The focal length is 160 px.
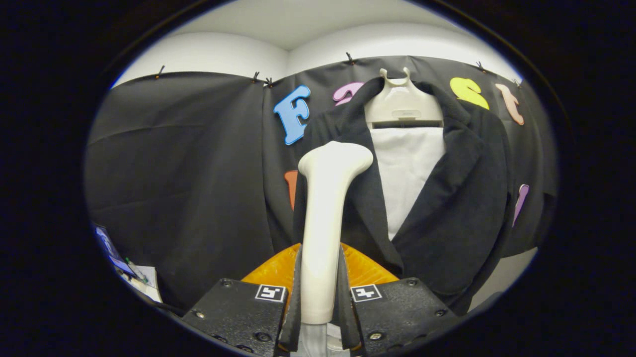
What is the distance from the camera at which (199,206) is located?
1.899 feet

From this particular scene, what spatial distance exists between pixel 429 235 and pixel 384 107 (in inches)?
9.65

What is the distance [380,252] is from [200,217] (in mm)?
774

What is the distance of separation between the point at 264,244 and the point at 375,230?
2.811 ft

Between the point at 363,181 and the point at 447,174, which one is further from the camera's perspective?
the point at 363,181

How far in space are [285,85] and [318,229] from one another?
106.5cm

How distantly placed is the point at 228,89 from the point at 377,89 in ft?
2.819

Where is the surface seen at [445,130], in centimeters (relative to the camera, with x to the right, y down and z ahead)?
(17.5, -8.3, 16.4)

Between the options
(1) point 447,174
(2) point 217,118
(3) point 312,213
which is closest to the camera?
(3) point 312,213

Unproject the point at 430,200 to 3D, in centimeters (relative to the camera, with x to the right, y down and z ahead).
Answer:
(13.9, 2.9, 17.1)

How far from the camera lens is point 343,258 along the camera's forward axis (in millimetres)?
106

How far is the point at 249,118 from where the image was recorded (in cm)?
79.5

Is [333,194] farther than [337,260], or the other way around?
[333,194]

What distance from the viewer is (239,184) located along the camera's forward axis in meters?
0.756

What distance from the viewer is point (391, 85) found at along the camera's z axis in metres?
0.221

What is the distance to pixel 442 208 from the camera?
16.4 centimetres

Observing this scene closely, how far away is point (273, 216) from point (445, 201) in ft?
2.832

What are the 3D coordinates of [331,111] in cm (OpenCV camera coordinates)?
(1.7, -14.8, 27.4)

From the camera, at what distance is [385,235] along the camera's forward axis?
0.197 metres

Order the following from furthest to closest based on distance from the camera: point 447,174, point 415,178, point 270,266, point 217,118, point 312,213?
1. point 217,118
2. point 415,178
3. point 447,174
4. point 312,213
5. point 270,266

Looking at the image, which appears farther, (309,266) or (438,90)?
(438,90)

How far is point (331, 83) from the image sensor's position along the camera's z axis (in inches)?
28.01

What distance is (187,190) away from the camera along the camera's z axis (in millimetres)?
526
